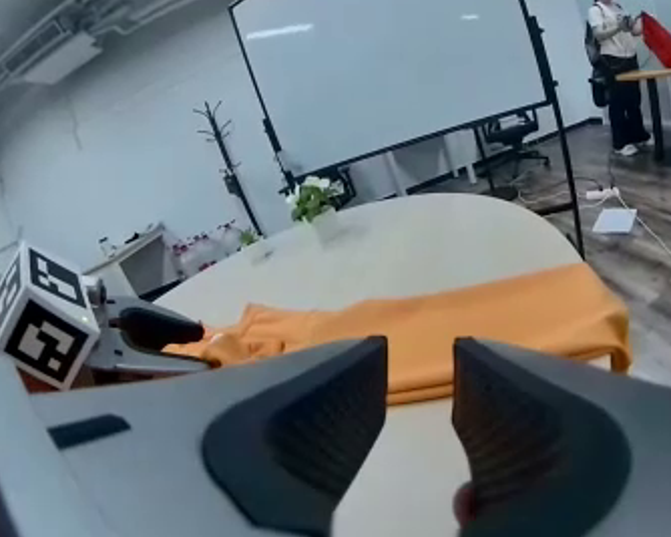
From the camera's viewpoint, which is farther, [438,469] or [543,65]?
[543,65]

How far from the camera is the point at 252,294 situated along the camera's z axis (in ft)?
2.05

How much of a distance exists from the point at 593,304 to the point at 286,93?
136.8cm

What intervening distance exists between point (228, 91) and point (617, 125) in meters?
3.95

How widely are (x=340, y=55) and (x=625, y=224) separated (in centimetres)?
172.0

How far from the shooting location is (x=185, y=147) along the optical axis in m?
3.17

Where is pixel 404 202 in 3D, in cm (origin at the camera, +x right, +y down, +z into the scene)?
(17.1, -16.4, 73.4)

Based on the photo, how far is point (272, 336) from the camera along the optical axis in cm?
42.0

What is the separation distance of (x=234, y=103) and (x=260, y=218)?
1261mm

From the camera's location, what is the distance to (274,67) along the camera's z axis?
117.2 cm

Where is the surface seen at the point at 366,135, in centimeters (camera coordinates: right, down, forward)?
(11.1, -54.1, 116.6)

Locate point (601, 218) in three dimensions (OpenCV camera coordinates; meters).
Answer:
(1.535, -0.222, 1.314)

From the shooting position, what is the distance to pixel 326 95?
3.753ft

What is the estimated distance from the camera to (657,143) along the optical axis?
133.4cm

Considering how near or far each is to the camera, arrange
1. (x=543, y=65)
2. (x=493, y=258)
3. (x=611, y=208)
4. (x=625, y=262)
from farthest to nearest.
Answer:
(x=611, y=208), (x=625, y=262), (x=543, y=65), (x=493, y=258)

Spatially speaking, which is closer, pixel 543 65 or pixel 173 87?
pixel 543 65

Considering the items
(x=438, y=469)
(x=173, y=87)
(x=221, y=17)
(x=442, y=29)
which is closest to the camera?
(x=438, y=469)

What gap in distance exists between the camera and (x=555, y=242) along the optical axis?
1.039 feet

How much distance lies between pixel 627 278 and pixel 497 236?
113.5 cm

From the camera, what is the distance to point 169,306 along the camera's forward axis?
0.77 m

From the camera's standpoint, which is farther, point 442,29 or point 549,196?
point 549,196

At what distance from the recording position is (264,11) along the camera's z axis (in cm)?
104.4

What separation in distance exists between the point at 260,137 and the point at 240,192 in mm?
606
